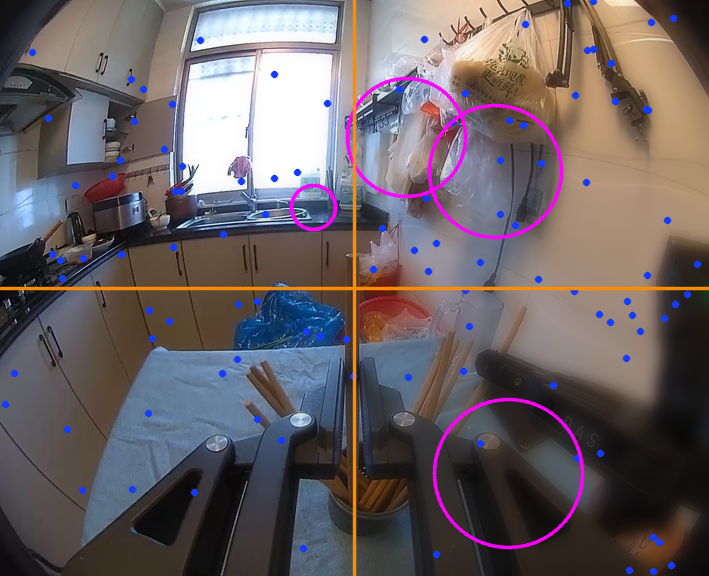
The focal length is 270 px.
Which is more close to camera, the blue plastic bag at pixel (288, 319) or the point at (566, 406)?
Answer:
Should be the point at (566, 406).
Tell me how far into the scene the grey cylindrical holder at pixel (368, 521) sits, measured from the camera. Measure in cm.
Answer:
The depth is 17.9 cm.
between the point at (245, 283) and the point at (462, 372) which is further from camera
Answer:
The more distant is the point at (245, 283).
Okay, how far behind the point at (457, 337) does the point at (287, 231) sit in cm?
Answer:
Approximately 83.7 cm.
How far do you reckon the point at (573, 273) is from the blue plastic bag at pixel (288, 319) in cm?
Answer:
About 77.9 cm, straight-line.
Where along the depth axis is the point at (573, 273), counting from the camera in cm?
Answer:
Its depth is about 40.8 cm.
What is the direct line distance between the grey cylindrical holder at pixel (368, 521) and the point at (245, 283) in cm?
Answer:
131.3 cm or so.
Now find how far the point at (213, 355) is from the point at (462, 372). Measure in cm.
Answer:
~47.8 cm
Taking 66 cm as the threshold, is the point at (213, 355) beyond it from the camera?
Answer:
No.
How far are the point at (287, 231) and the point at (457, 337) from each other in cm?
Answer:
Close to 105.2 cm.
